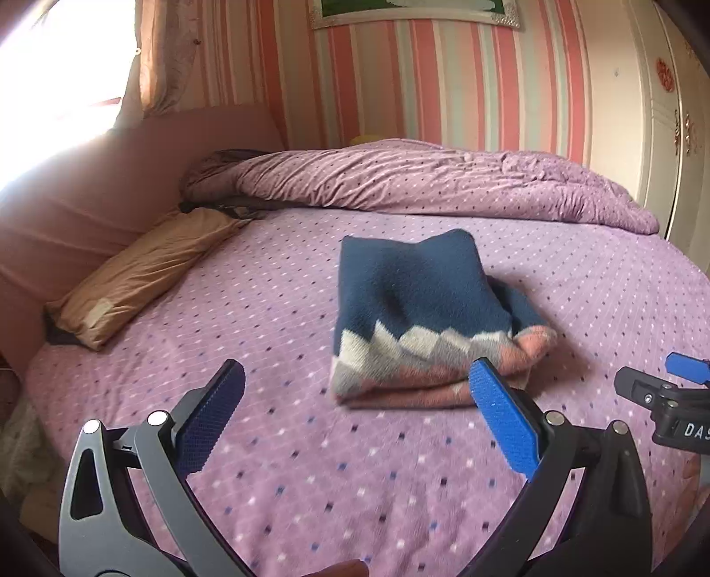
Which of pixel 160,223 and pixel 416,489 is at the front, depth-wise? pixel 416,489
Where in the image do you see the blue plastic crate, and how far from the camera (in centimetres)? not in frame
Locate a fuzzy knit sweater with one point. 413,306
